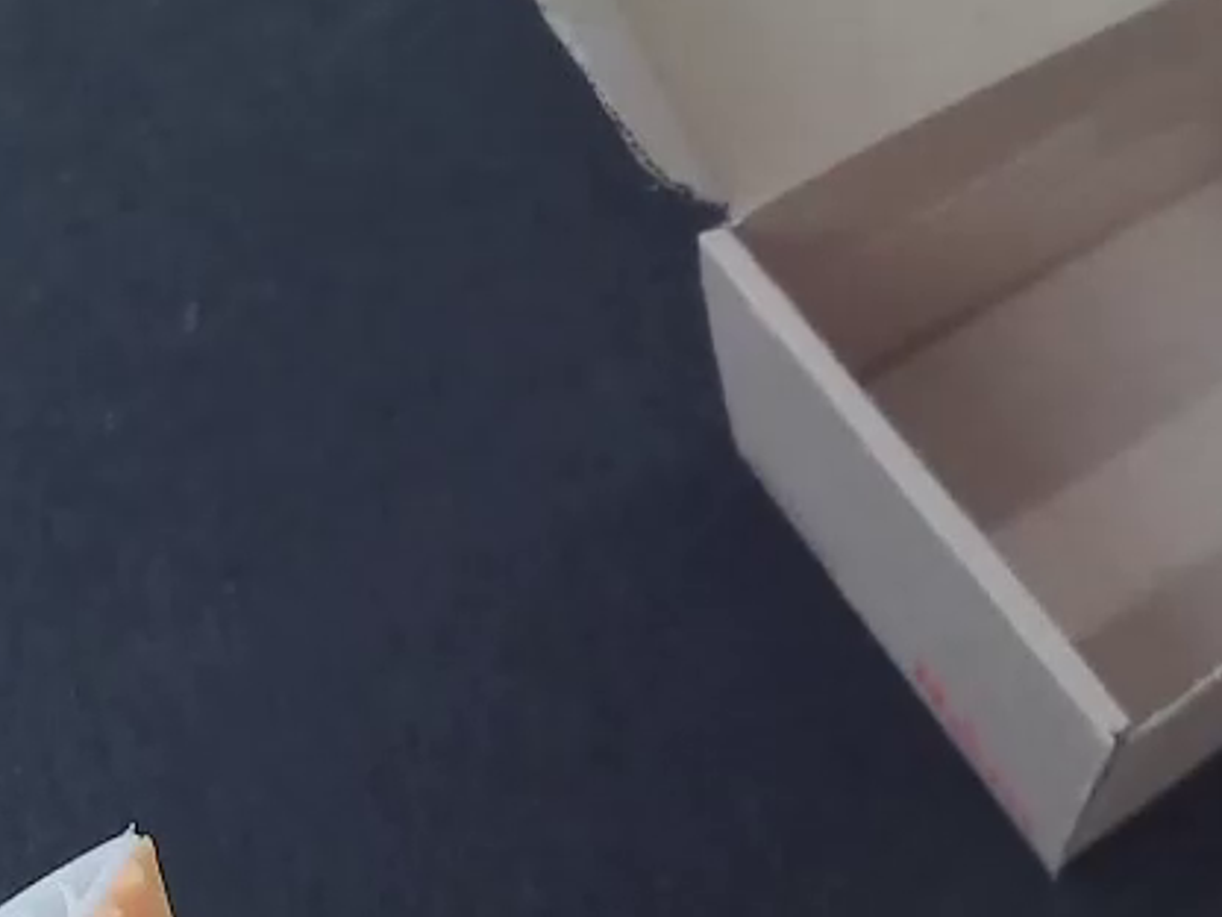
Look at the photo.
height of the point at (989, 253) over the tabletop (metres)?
Roughly 0.026 m.

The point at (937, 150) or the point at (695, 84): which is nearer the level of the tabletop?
The point at (937, 150).

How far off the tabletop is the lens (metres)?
Roughly 0.345 m.

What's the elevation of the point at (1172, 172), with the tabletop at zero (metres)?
Roughly 0.017 m.

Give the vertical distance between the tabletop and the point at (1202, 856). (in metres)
Roughly 0.000 m.

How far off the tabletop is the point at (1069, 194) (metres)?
Roughly 0.033 m.

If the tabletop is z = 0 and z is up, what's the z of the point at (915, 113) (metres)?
Roughly 0.092 m.

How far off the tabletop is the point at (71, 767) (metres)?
Roughly 0.000 m.

